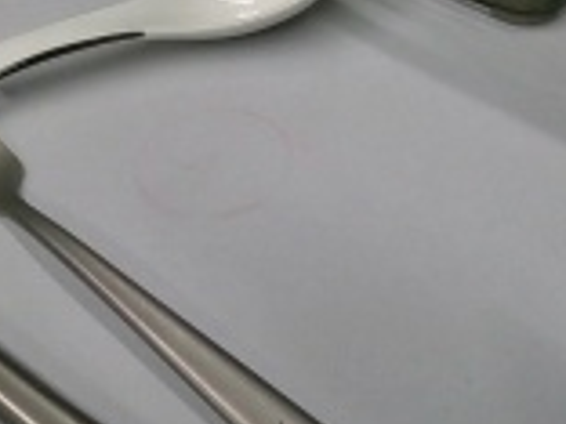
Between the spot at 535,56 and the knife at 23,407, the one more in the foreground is the knife at 23,407.
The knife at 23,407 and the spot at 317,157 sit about 89 mm from each other.
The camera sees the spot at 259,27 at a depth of 224 mm.
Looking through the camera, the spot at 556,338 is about 155 mm away.
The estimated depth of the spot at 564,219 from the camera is 175 mm.
